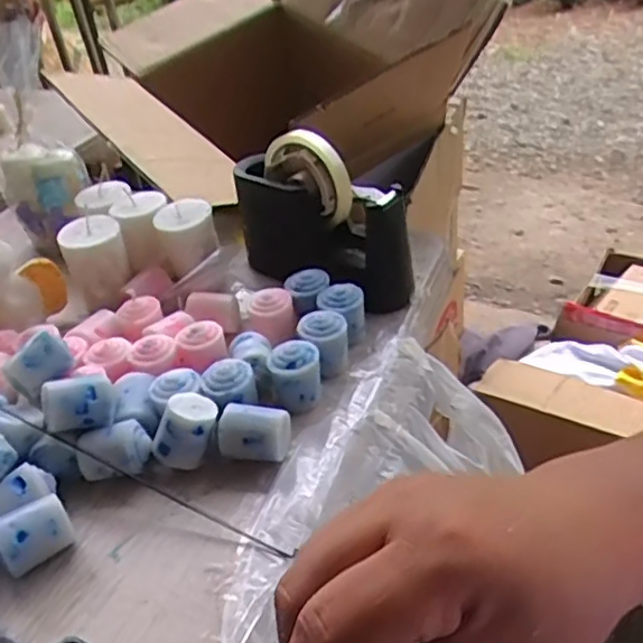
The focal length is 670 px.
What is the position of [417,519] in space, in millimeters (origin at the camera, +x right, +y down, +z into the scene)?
(26, 53, 180)

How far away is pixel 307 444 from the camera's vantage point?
471 mm

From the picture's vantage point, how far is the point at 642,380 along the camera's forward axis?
41.52 inches

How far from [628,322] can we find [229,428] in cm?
94.4

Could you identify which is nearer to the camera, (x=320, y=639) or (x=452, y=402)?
(x=320, y=639)

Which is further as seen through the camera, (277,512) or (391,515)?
(277,512)

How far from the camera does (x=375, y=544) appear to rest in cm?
18.1

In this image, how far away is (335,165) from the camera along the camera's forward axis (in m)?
0.57

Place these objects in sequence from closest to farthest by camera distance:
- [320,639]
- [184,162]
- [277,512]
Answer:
[320,639]
[277,512]
[184,162]

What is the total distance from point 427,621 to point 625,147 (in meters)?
2.85

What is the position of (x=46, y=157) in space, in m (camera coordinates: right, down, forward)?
(-0.287, -0.171, 0.700)

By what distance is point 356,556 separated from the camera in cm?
18.0

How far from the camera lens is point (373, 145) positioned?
88.9 cm

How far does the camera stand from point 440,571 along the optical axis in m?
0.17

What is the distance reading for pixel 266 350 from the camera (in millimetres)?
516

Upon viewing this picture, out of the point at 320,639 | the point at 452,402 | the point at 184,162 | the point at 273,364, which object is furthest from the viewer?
the point at 184,162

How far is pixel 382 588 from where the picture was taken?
168 millimetres

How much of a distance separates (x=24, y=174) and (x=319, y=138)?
0.34m

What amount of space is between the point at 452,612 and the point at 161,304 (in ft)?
1.58

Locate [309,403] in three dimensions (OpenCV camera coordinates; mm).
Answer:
(-9, 61, 499)

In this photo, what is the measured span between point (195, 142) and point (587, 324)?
803mm

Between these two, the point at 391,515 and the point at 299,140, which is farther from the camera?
the point at 299,140

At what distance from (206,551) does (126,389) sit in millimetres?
144
